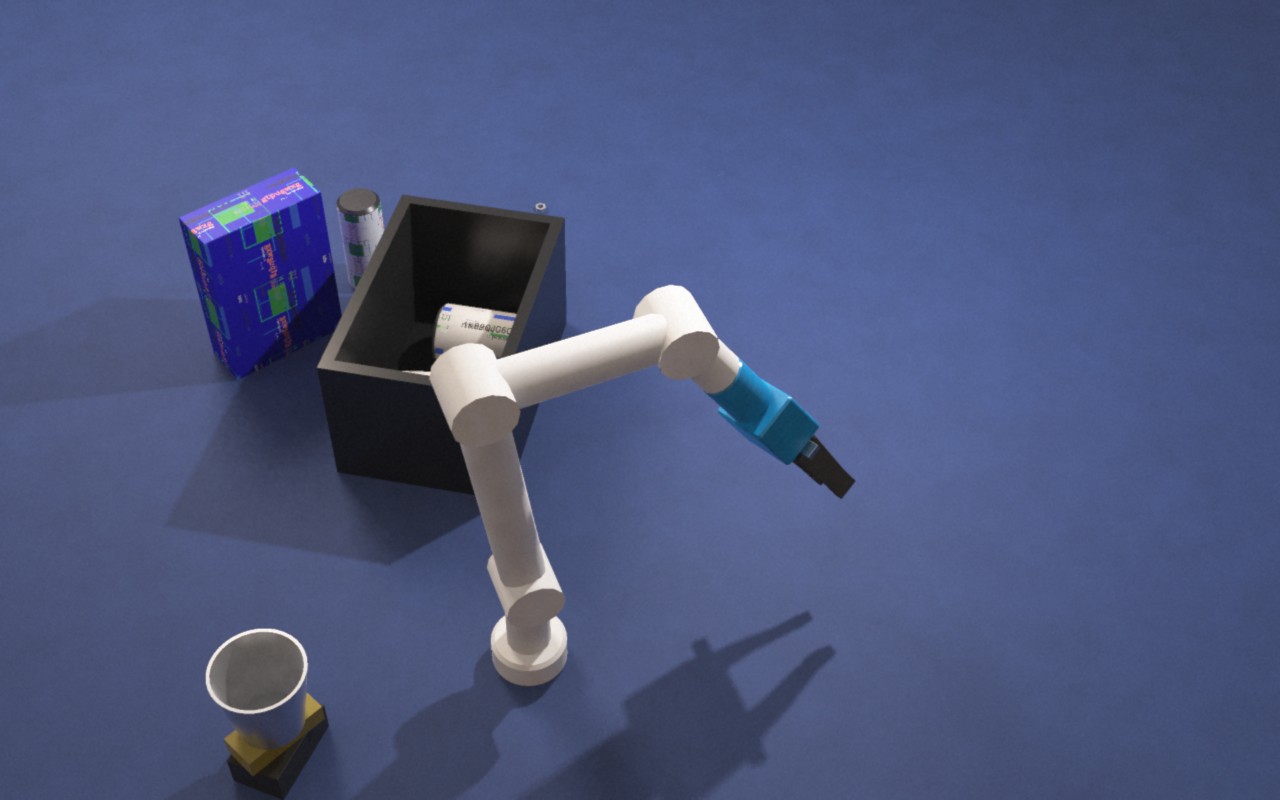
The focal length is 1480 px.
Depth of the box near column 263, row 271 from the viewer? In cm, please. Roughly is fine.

171

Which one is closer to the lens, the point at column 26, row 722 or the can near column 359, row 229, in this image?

point at column 26, row 722

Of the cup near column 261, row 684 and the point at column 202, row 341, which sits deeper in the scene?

point at column 202, row 341

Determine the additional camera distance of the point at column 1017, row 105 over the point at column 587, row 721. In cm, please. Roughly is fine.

75

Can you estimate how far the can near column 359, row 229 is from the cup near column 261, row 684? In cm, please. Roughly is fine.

64

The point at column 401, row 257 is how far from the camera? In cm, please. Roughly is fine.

176

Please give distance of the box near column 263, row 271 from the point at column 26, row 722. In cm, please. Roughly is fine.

56

